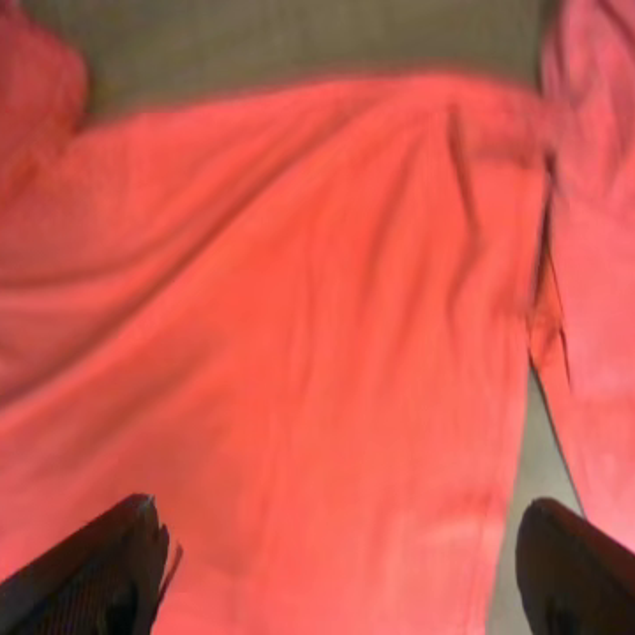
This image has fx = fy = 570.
* **forward gap from the gripper tips along the approach axis to the grey garment at (200, 50) (cm):** 41.1
* **the grey garment at (200, 50) vertical offset from gripper line, gripper frame (cm):** up: 7.5
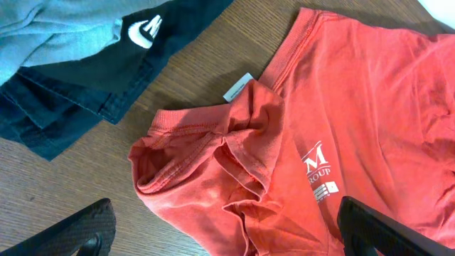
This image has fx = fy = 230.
* **forward gap from the gripper tips along the approach axis to the white chest logo at (151, 28) (cm):** 9.2
* **the white chest logo at (151, 28) vertical offset from gripper line, gripper frame (cm):** up: 6.4
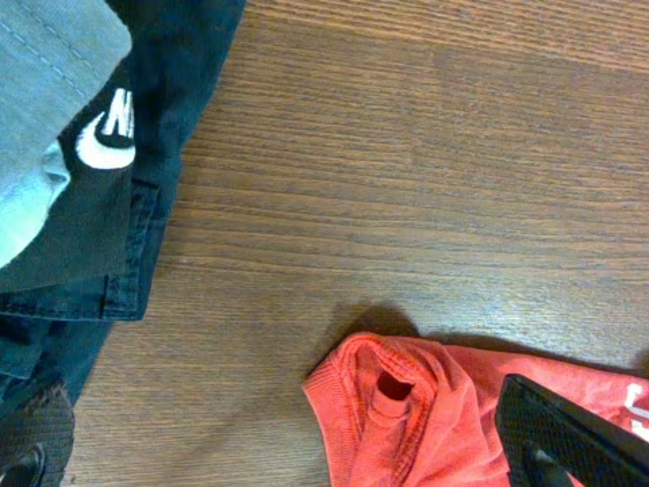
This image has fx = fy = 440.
* **forward gap from the gripper tips along the approach axis to the white swoosh (cm):** 5.7
* **the white swoosh vertical offset from gripper line, gripper frame (cm):** up: 3.8
